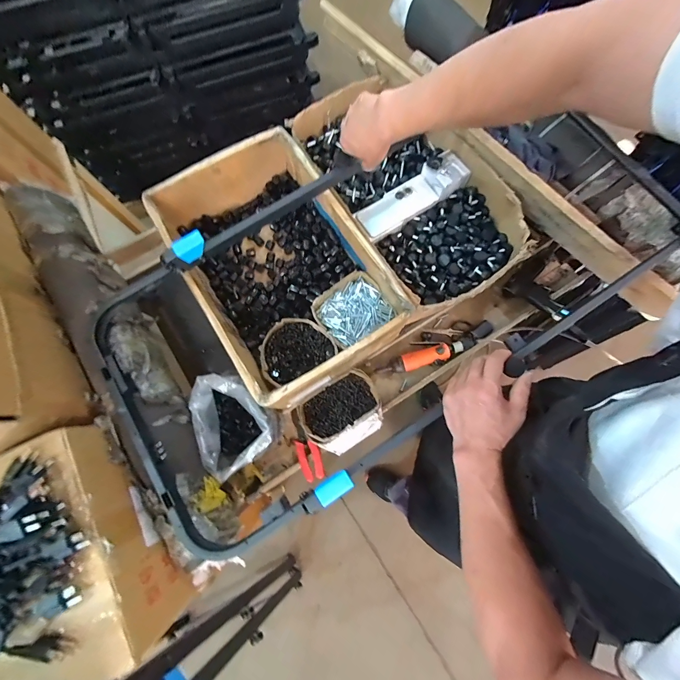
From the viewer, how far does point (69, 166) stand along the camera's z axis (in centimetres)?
93.0

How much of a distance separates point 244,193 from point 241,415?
54.8 centimetres

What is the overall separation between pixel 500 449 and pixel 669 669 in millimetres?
262

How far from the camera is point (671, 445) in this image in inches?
8.83

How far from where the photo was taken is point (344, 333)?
0.69 metres

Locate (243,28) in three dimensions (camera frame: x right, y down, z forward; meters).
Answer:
(-0.324, -1.045, 1.059)

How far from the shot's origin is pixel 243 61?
1.15 metres

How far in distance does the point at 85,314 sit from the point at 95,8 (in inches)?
38.00

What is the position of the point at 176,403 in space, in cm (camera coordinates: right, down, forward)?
(-30.5, 11.7, 58.6)

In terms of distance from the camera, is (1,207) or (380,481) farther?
(380,481)

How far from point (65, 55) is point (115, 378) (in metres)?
1.17

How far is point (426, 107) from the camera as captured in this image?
0.39m

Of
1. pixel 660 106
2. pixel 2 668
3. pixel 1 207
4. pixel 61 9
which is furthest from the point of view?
pixel 61 9

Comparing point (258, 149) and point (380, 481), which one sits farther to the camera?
point (380, 481)

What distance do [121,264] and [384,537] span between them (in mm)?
1341

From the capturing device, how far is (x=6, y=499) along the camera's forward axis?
447mm

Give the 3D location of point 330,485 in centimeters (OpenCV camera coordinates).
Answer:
(-1.3, 21.5, 46.5)

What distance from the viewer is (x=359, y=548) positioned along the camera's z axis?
4.355 feet

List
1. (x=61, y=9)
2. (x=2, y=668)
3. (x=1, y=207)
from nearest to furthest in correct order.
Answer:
(x=2, y=668) < (x=1, y=207) < (x=61, y=9)

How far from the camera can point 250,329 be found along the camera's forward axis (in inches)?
29.11

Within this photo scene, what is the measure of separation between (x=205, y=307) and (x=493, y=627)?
1.993ft

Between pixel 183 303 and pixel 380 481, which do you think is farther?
pixel 380 481

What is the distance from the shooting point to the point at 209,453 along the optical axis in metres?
0.58
